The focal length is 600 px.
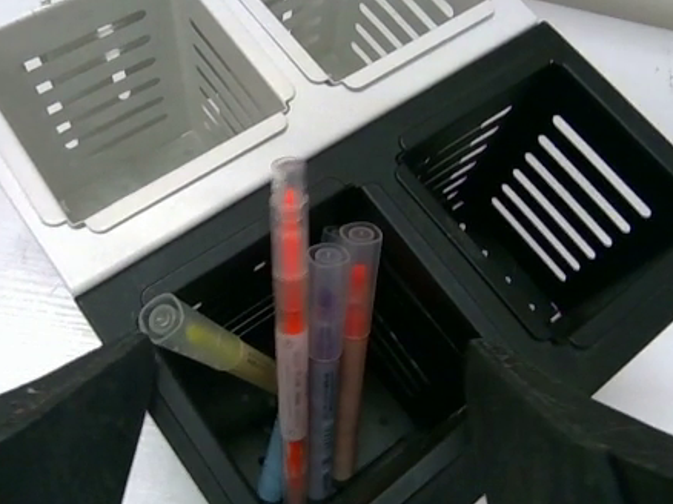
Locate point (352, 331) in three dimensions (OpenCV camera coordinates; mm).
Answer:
(5, 26, 195)

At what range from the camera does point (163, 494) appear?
259 mm

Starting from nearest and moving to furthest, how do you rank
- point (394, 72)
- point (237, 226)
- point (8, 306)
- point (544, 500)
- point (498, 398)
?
1. point (544, 500)
2. point (498, 398)
3. point (237, 226)
4. point (394, 72)
5. point (8, 306)

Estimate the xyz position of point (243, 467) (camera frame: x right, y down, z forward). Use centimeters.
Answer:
(-4.0, 9.2, 25.2)

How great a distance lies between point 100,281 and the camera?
0.162 m

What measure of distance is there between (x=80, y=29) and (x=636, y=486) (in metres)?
0.216

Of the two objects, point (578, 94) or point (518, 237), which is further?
point (518, 237)

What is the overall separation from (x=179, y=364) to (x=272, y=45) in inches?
4.28

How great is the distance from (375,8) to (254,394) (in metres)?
0.184

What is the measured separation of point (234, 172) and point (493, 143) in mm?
117

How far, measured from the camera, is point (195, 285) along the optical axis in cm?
16.8

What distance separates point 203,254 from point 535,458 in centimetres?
10.5

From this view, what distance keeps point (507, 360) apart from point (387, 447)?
6.03 inches

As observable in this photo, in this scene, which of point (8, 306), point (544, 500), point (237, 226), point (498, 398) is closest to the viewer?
point (544, 500)

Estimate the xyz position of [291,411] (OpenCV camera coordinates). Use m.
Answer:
(-0.015, 0.051, 0.190)

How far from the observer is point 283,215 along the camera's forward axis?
0.158 m

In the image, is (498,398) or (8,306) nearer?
(498,398)

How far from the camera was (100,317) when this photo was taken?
0.158 metres

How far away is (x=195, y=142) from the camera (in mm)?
302

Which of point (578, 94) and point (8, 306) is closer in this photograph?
point (578, 94)

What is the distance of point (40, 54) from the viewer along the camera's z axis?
8.19 inches

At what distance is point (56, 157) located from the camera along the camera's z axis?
254mm

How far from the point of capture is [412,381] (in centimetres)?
23.9
